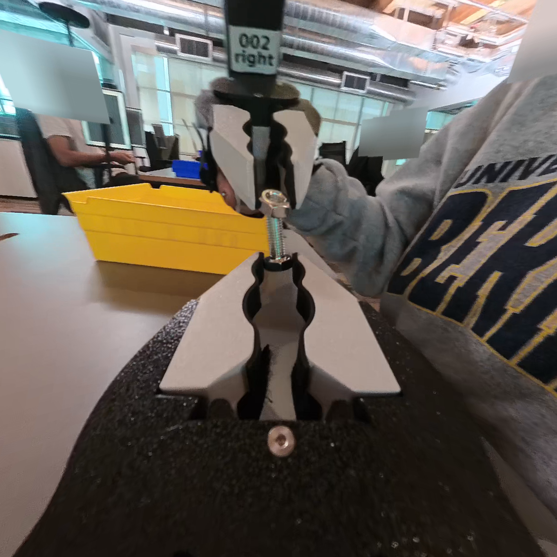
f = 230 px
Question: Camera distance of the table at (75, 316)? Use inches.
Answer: 9.9 in

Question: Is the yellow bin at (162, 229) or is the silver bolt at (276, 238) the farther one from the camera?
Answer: the yellow bin

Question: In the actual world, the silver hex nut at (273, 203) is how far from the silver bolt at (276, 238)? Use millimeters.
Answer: 21 mm

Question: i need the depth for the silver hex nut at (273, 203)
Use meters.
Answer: 0.119 m

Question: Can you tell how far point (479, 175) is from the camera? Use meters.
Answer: 0.239 m

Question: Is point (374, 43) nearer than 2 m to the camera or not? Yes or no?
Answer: no

